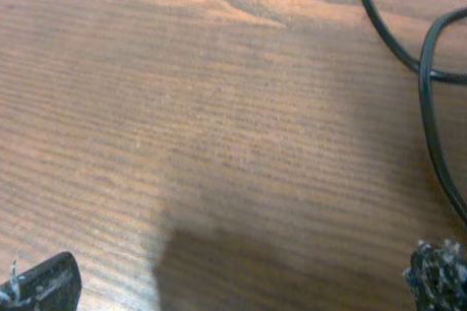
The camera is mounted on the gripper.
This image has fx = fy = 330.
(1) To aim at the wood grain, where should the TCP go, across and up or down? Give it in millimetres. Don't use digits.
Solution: left by thirty-one millimetres, then up by twenty-five millimetres
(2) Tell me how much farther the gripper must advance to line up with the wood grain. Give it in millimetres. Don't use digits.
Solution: seventy-one millimetres
